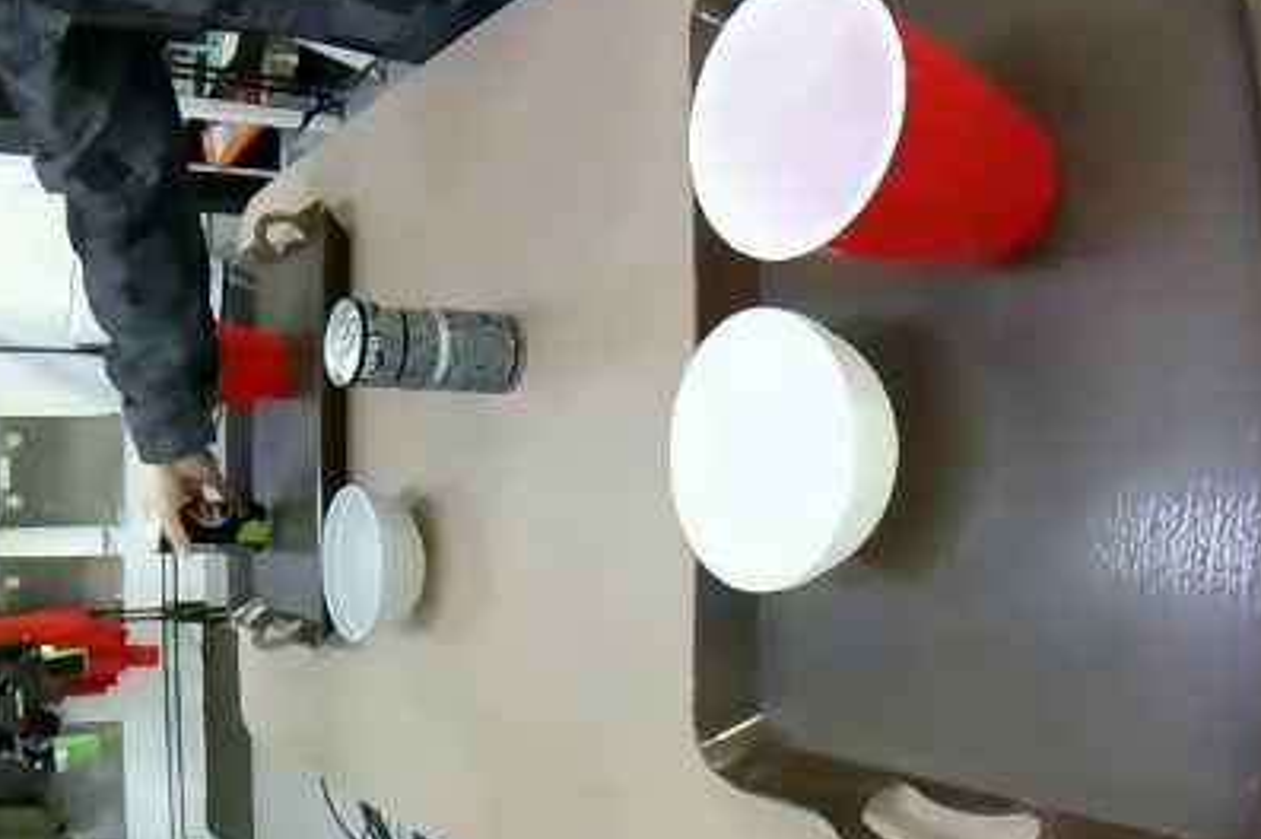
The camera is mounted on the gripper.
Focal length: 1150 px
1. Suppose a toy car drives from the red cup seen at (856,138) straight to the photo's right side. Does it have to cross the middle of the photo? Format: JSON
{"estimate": "no"}
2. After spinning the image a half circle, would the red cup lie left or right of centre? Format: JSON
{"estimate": "left"}
